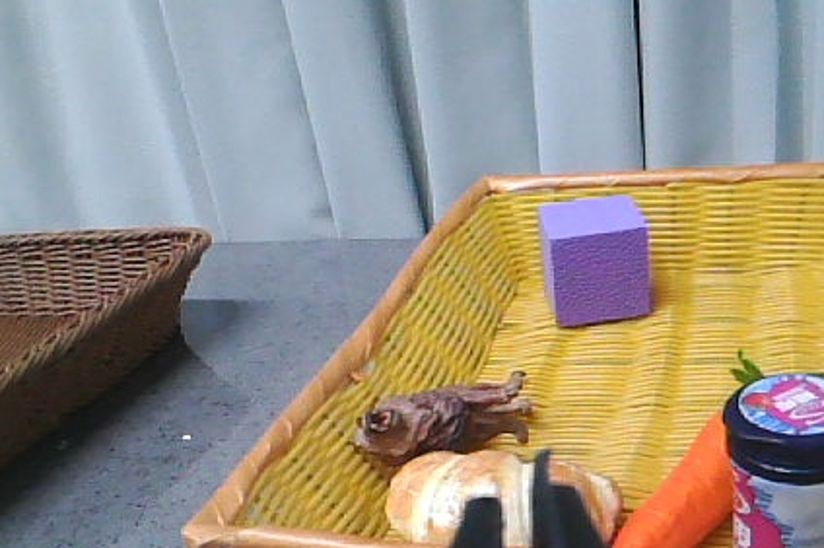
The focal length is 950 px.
Question: So that the arms' paths don't cross, which object should the right-hand arm in the image handle, the jar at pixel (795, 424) or the purple foam cube at pixel (593, 238)?
Answer: the jar

Question: Suppose we store range-from-camera for the purple foam cube at pixel (593, 238) and the carrot. Which gets the minimum of the two ranges, the purple foam cube at pixel (593, 238) or the carrot?
Answer: the carrot

Question: If a cloth is pulled across the picture starting from the right edge, which gets covered first: the jar or the purple foam cube at pixel (593, 238)?
Answer: the jar

Question: If someone denied that the purple foam cube at pixel (593, 238) is nearer the camera than the jar, would they be wrong or right?
Answer: right

Question: To drag the carrot toward the centre of the photo, which way should it be pulled, right or left?
Answer: left

